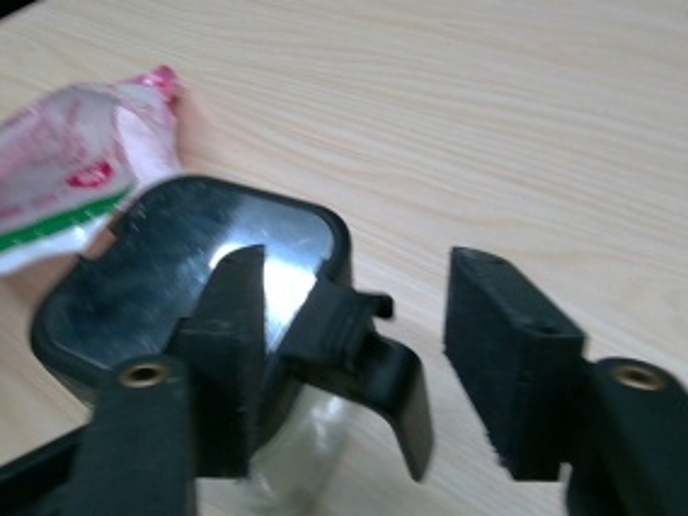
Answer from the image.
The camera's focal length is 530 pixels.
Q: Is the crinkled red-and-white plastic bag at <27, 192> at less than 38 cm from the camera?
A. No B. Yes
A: B
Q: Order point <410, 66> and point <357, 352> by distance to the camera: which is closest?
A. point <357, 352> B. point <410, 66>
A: A
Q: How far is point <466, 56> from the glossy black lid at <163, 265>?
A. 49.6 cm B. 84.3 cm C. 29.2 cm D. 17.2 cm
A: C
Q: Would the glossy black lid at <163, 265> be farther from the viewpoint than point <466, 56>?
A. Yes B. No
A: B
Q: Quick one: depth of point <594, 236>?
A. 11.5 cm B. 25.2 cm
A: B
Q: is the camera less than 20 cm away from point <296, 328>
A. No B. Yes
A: B
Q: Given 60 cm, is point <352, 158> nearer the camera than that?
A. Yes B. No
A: A
